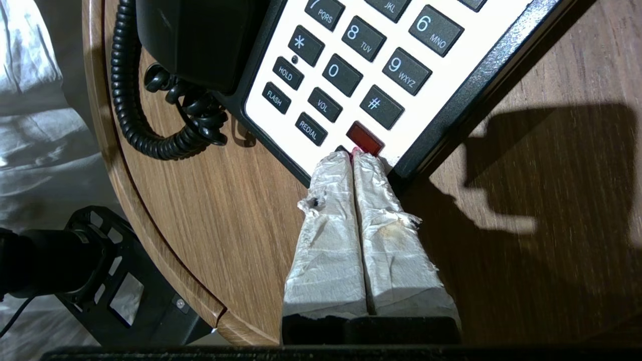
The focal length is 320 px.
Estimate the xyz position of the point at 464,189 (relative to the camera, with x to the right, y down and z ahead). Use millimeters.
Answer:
(63, 2, 144)

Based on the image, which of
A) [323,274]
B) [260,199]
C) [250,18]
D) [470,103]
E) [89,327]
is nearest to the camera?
[323,274]

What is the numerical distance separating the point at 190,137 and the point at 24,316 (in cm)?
66.7

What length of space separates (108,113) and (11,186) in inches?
13.76

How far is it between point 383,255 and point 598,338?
11.7 cm

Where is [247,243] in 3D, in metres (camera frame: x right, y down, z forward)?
(-0.050, 0.039, 0.211)

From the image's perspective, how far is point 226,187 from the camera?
8.31 inches

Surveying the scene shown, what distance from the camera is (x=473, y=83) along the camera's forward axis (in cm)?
9.9

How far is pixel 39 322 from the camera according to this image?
23.98 inches

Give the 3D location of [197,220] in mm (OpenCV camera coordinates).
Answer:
(-90, 27, 230)

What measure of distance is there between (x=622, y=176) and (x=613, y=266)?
0.04 metres

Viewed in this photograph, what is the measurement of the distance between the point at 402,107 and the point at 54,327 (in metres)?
0.82

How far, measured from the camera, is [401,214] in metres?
0.09

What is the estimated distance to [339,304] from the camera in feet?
0.23

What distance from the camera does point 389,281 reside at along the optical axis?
75 mm

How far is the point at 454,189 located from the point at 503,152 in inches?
0.99

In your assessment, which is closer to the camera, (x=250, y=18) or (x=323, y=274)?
(x=323, y=274)

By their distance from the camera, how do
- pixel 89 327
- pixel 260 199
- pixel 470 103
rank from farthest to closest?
pixel 89 327, pixel 260 199, pixel 470 103

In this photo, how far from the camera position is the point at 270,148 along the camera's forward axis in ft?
0.49

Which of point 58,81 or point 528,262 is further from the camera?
point 58,81

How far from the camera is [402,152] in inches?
4.65

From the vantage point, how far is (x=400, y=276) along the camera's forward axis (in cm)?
7.6

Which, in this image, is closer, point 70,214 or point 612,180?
point 612,180
